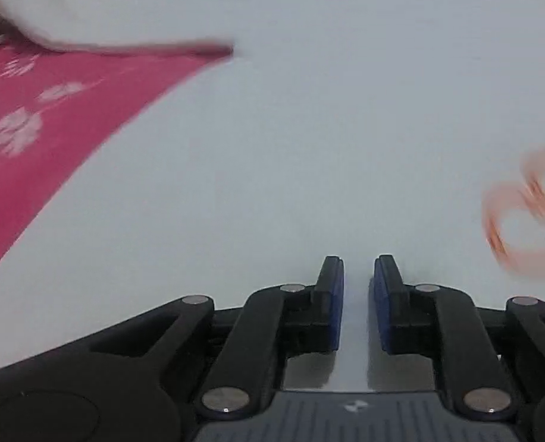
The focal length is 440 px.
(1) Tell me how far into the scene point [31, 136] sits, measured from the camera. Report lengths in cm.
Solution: roughly 27.2cm
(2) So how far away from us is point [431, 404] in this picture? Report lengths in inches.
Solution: roughly 2.3in
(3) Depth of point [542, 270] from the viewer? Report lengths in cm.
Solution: roughly 14.0cm
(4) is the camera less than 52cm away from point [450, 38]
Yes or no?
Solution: yes
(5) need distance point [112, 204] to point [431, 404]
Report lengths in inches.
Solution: roughly 7.2in
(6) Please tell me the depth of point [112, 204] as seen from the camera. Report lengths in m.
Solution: roughly 0.206m
